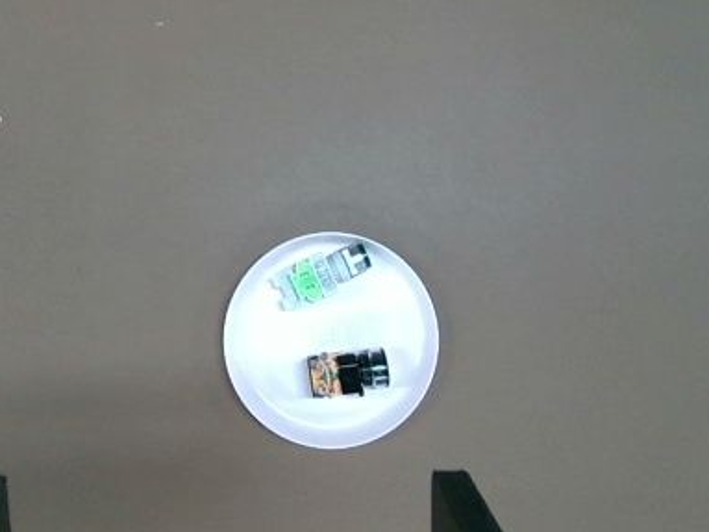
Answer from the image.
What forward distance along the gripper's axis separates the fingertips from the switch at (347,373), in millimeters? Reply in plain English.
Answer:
Along the tool axis, the switch at (347,373) sits beyond the tool tip by 426 mm.
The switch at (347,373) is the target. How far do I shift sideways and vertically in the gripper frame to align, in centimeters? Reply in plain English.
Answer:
The in-plane displacement from the gripper axis to the switch at (347,373) amounts to 8.2 cm right and 11.4 cm down.
